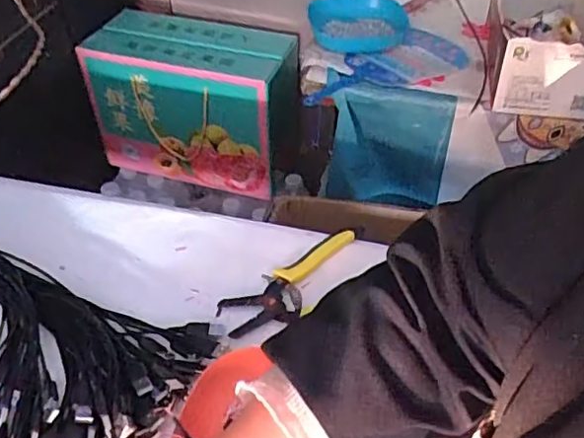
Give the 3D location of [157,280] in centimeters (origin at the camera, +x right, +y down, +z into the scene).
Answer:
(-12.7, 5.9, 56.4)

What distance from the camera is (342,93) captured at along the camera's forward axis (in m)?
0.756

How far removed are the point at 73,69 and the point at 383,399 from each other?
33.96 inches

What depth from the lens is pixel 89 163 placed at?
1107 millimetres

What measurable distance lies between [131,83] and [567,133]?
0.655 metres

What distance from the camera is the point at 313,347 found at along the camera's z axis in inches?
12.56

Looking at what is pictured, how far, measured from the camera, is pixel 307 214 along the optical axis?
88.2cm

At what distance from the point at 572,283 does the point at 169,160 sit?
890 mm

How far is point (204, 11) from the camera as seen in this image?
104.9cm

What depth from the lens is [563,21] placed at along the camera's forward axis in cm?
73.7

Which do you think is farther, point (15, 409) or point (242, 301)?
point (242, 301)

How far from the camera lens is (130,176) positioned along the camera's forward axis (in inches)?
44.04

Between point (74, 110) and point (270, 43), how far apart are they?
0.360 metres

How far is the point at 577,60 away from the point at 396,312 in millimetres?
468

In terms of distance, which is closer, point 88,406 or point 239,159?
point 88,406

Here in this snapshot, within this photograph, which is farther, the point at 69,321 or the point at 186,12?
the point at 186,12

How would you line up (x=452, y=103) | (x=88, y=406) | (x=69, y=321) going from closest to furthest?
1. (x=88, y=406)
2. (x=69, y=321)
3. (x=452, y=103)

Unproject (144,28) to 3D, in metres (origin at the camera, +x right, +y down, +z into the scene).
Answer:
(-0.238, -0.309, 0.986)

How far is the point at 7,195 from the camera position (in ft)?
2.059

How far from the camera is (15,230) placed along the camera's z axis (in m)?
0.598

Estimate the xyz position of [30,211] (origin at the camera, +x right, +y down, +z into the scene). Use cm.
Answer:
(-26.5, -0.7, 61.4)

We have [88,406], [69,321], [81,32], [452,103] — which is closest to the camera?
[88,406]

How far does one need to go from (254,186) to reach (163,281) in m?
0.493
